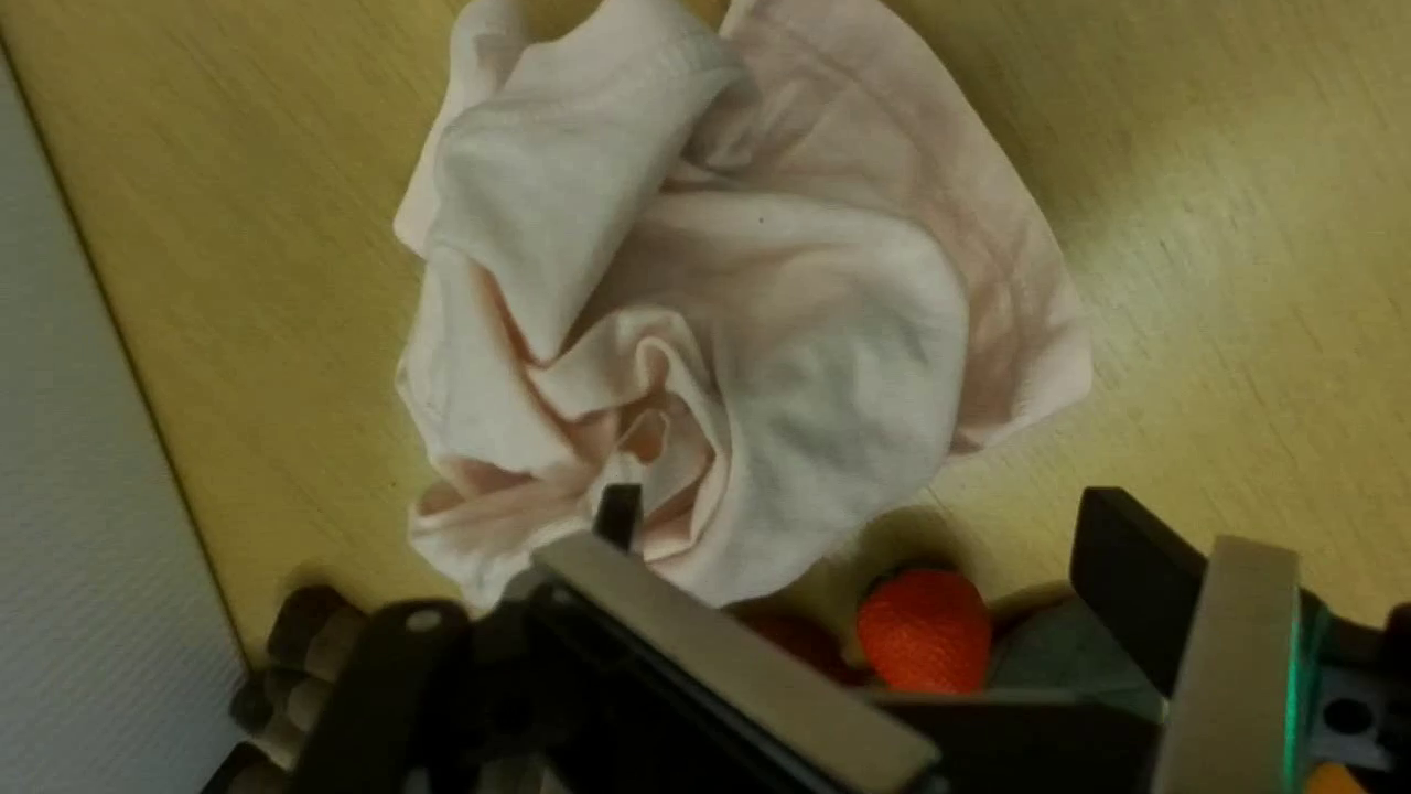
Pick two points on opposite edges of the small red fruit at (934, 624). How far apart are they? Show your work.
True size ~ 4.8 cm
Edge pixels: (856, 621), (993, 627)
Size in pixels = sqrt((993 - 856)**2 + (627 - 621)**2) = 137 px
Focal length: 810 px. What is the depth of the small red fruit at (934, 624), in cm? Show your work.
Distance = focal length * true size / size in pixels = 810 * 4.8 / 137 = 28.4 cm
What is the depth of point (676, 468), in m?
0.22
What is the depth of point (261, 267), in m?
0.29
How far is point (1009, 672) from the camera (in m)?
0.29
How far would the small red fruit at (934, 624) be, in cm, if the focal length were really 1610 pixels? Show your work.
Distance = focal length * true size / size in pixels = 1610 * 4.8 / 137 = 56.4 cm
